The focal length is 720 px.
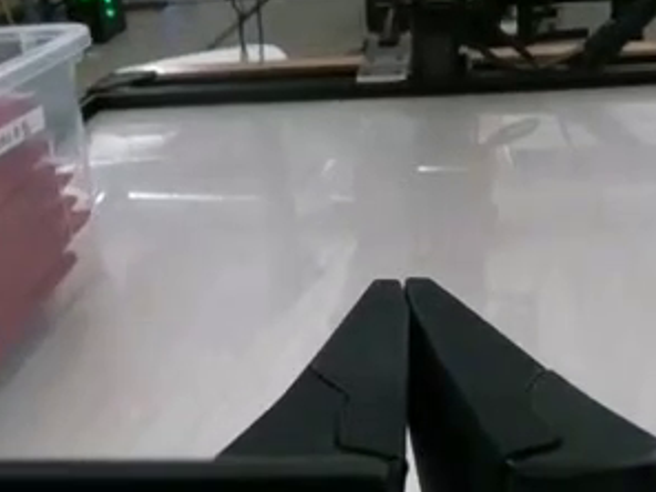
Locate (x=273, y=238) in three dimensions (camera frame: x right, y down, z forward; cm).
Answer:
(-3.7, -0.6, 49.2)

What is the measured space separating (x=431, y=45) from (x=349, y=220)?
28.4 cm

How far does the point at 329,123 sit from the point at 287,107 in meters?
0.071

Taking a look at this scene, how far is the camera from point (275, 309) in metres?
0.419

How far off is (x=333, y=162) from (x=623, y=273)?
26.1 centimetres

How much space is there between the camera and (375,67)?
75.3 cm

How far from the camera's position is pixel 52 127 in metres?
0.397

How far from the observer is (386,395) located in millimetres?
70

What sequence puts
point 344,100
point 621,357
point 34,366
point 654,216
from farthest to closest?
point 344,100 → point 654,216 → point 34,366 → point 621,357

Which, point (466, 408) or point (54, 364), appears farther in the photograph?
point (54, 364)

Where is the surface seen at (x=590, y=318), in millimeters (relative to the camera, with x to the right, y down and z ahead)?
(139, 38, 380)

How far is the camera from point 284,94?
0.746 metres

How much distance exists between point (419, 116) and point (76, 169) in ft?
1.130

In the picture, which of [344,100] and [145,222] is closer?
[145,222]

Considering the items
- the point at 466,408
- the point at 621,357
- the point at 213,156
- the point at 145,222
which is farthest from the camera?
the point at 213,156

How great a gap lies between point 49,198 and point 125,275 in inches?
3.16

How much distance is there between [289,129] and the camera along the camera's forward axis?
2.207ft

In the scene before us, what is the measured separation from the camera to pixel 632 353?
0.352 meters

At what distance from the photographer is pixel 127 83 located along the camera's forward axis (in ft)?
2.652

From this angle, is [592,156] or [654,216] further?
[592,156]

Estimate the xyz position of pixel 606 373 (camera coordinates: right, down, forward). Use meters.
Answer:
(0.132, 0.060, 0.341)

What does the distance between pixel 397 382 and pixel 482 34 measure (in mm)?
708

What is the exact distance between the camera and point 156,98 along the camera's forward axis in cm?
77.5
